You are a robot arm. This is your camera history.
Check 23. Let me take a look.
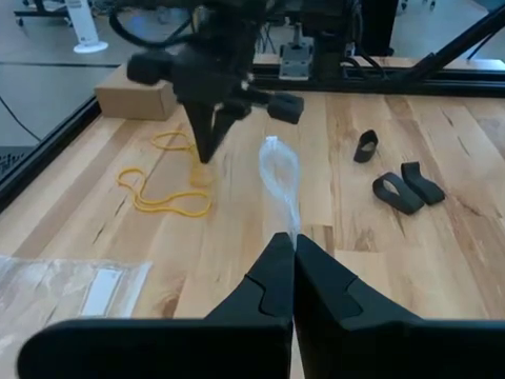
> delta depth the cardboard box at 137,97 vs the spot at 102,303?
0.221m
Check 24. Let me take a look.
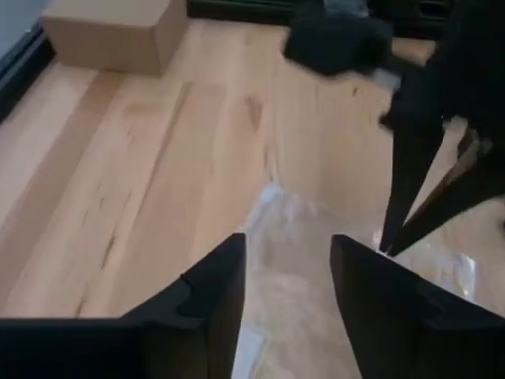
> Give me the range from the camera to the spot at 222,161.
0.276m
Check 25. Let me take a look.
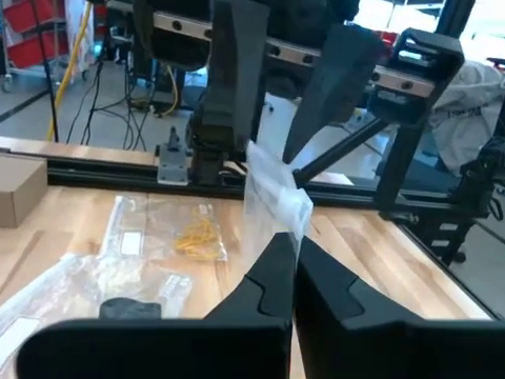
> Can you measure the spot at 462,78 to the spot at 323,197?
1.782m
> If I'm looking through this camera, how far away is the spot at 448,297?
0.467m
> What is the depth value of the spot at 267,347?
0.035m
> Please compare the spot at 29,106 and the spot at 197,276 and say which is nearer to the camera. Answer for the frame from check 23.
The spot at 197,276
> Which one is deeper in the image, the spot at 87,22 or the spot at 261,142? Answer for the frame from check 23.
The spot at 87,22
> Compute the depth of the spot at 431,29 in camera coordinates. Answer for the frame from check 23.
3.078m
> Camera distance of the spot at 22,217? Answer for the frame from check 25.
0.439m
